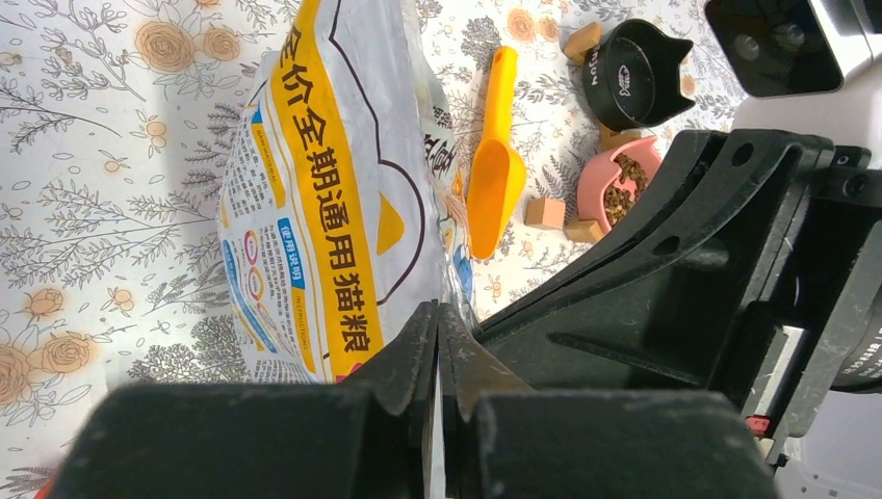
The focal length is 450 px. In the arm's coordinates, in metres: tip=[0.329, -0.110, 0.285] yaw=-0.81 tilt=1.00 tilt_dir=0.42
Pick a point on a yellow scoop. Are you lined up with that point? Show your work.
Yellow scoop: pixel (497, 181)
Where the gripper would land if lowered straight down: (295, 286)
Gap right in the picture ≈ 0.179 m
Gap up in the picture ≈ 0.102 m
Picture right, in the arm's axes = (cos(yaw), sin(yaw)) = (cos(-0.81), sin(-0.81)) = (0.689, -0.724)
Picture up, in the arm's axes = (-sin(yaw), cos(yaw)) = (0.724, 0.689)
Move = gap right × picture right + gap up × picture up = 0.179 × (0.689, -0.724) + 0.102 × (0.724, 0.689) = (0.197, -0.059) m
Goal = tip + move = (0.329, -0.110) + (0.197, -0.059) = (0.526, -0.169) m
Distance to move = √(0.197² + (-0.059)²) = 0.206 m
Lined up (within 0.02 m)? 0.206 ≥ 0.02, so no
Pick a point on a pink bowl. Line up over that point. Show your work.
Pink bowl: pixel (601, 172)
Where the gripper would land if lowered straight down: (295, 286)
Gap right in the picture ≈ 0.318 m
Gap up in the picture ≈ 0.127 m
Picture right, in the arm's axes = (cos(yaw), sin(yaw)) = (cos(-0.81), sin(-0.81)) = (0.689, -0.724)
Picture up, in the arm's axes = (-sin(yaw), cos(yaw)) = (0.724, 0.689)
Move = gap right × picture right + gap up × picture up = 0.318 × (0.689, -0.724) + 0.127 × (0.724, 0.689) = (0.311, -0.143) m
Goal = tip + move = (0.329, -0.110) + (0.311, -0.143) = (0.640, -0.253) m
Distance to move = √(0.311² + (-0.143)²) = 0.342 m
Already lined up (within 0.02 m)? 0.342 ≥ 0.02, so no
